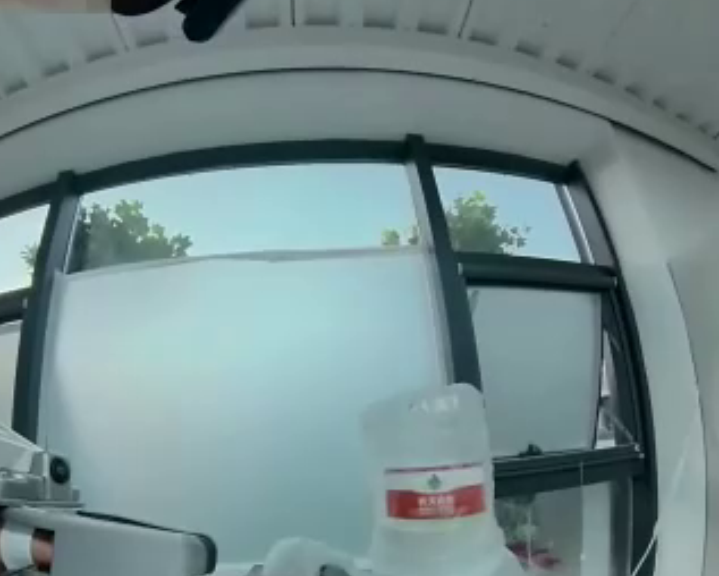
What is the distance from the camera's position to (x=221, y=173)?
5.271ft

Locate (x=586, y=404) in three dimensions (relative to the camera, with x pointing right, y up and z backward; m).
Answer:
(1.093, -0.476, -1.461)

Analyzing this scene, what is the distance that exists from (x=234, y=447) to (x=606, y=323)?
5.834ft

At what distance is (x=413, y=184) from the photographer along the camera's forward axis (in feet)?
5.374

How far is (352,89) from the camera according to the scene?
1514 millimetres

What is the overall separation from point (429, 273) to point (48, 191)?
192.5 cm

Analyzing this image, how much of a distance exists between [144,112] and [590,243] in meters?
2.217

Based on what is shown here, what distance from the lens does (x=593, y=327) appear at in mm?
1587

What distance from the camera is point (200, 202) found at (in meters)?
1.517

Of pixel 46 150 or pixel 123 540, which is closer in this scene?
pixel 123 540

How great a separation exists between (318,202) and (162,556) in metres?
1.560

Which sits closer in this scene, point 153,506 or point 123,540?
point 123,540

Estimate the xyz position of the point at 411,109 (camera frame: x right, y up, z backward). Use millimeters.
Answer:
(253, 830, -1633)

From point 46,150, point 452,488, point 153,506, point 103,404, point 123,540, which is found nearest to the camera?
point 123,540

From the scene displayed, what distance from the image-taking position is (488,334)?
142.6cm

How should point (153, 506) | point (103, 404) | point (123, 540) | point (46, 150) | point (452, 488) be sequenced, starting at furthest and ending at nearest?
point (46, 150) → point (103, 404) → point (153, 506) → point (452, 488) → point (123, 540)

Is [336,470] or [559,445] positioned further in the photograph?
[559,445]

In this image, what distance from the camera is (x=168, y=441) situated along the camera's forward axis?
1020mm

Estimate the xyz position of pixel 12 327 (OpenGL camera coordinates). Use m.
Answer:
(-1.567, -0.058, -1.108)

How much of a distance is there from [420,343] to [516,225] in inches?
35.56

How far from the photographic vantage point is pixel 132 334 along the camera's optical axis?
1.183 m

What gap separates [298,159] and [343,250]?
54.1 cm

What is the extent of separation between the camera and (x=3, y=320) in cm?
108.3
